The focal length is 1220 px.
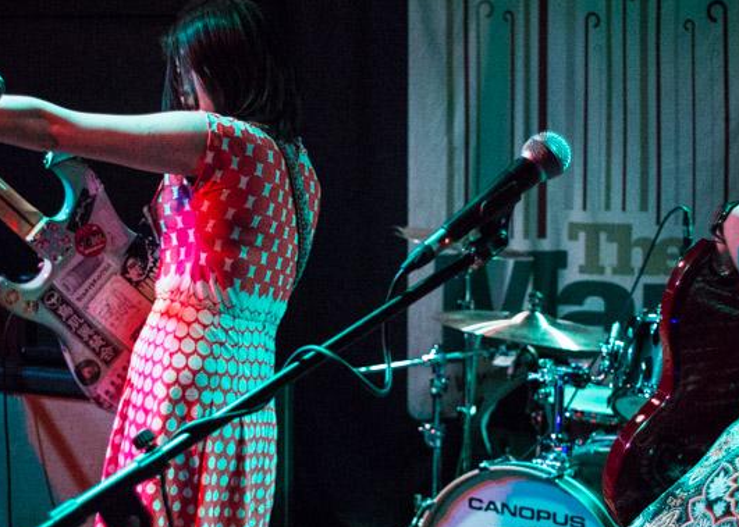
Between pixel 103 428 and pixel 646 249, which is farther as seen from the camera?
pixel 646 249

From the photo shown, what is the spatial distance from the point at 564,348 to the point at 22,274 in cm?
227

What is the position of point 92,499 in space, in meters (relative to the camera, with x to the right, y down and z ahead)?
(-0.33, 0.28, 1.44)

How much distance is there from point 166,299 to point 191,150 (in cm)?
36

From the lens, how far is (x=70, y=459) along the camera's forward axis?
388 centimetres

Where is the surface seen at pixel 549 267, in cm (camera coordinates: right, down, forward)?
(69, 2, 467)

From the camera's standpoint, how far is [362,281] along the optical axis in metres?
4.67

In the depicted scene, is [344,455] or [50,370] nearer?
[50,370]

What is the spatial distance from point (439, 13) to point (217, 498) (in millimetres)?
2713

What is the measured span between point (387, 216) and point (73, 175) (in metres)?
1.61

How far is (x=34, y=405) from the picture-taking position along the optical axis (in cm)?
392

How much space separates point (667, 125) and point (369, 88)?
113 centimetres

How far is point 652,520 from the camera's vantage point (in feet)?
5.47

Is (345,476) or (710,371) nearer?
(710,371)

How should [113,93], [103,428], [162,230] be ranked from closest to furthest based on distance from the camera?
[162,230], [103,428], [113,93]

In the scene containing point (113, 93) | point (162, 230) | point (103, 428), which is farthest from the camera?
point (113, 93)

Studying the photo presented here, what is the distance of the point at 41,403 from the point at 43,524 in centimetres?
254

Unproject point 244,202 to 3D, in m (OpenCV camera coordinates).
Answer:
(-0.24, -0.12, 2.37)

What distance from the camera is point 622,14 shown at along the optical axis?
459cm

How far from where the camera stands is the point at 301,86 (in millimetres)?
4671

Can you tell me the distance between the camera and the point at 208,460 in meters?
2.39

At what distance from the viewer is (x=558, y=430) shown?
3.77 meters

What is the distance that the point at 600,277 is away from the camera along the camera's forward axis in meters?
4.66
